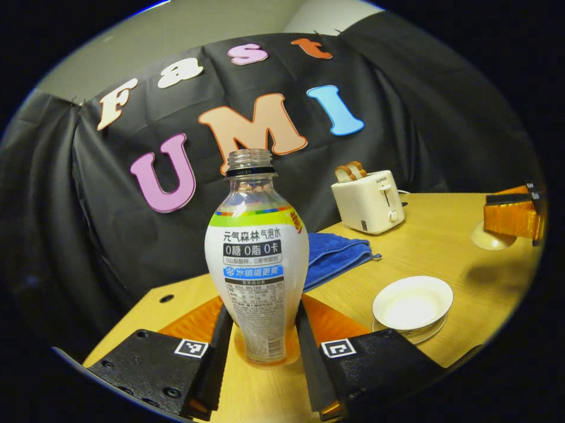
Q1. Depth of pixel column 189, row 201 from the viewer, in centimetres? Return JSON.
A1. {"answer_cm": 58.5}

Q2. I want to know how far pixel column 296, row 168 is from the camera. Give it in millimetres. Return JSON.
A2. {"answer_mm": 675}

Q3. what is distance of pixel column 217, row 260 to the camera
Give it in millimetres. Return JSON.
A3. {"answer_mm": 86}

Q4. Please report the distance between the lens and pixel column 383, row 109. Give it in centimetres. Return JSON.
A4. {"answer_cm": 75.5}

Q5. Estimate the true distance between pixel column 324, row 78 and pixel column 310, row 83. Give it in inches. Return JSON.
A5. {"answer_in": 4.2}

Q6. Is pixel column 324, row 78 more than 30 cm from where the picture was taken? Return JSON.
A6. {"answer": true}

